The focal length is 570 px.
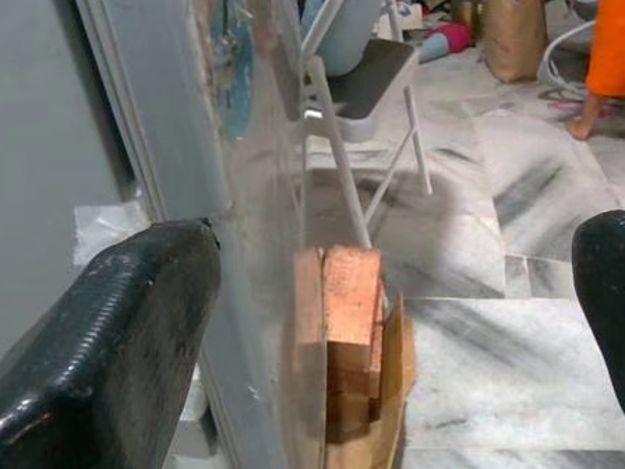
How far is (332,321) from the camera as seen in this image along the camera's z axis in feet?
2.760

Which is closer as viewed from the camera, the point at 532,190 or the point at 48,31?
the point at 48,31

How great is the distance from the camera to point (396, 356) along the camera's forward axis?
980 millimetres

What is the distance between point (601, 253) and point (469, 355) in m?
0.988

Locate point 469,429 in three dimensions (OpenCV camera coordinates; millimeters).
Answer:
(254, 315, 916)

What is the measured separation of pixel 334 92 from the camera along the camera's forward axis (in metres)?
0.964

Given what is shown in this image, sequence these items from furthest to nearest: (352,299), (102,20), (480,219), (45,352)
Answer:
(480,219)
(352,299)
(102,20)
(45,352)

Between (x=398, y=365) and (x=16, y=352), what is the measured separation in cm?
93.9

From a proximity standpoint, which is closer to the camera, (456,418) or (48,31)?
(48,31)

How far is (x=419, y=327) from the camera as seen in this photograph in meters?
1.080

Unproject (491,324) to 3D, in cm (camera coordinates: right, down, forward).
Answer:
(34.4, 17.3, 107.5)

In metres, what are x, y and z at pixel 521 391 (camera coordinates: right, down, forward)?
(0.358, 0.269, 0.959)

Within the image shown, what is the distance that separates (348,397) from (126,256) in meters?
0.852

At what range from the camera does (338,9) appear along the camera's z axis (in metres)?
0.851

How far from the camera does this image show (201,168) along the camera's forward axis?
253 millimetres

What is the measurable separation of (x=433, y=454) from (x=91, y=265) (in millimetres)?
905

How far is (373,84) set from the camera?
3.293 ft

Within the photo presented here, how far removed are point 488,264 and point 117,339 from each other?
120.6 cm

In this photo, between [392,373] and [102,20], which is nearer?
[102,20]

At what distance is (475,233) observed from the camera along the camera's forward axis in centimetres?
128.2

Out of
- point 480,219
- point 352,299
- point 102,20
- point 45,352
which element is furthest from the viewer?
point 480,219

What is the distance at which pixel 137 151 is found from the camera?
0.806 feet

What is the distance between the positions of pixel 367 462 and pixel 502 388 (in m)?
0.276
